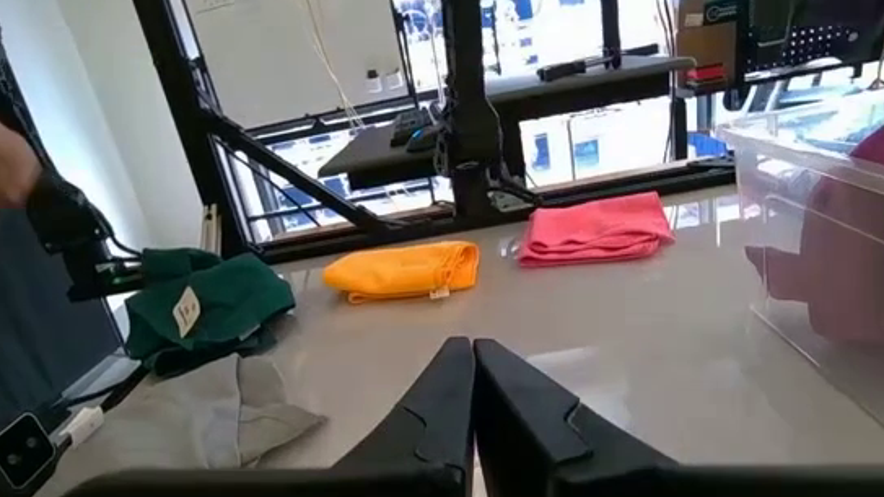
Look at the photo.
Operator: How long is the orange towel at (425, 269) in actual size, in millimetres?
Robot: 169 mm
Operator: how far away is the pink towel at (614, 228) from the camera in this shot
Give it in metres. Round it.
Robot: 0.62 m
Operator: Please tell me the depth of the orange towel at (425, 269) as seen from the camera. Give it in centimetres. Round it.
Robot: 57 cm
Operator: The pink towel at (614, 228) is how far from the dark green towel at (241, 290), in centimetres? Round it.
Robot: 41 cm
